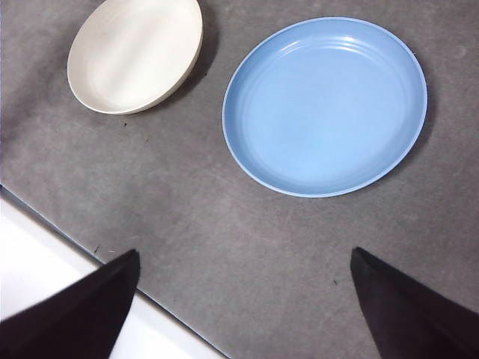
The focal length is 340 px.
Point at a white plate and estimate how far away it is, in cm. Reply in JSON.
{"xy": [135, 52], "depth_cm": 45.7}
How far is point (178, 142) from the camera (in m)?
0.402
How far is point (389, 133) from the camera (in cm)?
32.6
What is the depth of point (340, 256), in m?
0.312
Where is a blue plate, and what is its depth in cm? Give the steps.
Pixel: (325, 105)
Opposite edges: (222, 107), (426, 107)
Size in the image = 426 - 222 = 204 px
Actual size ≈ 19.9 cm
Depth = focal length · actual size / size in the image = 340 · 19.9 / 204 = 33.2 cm
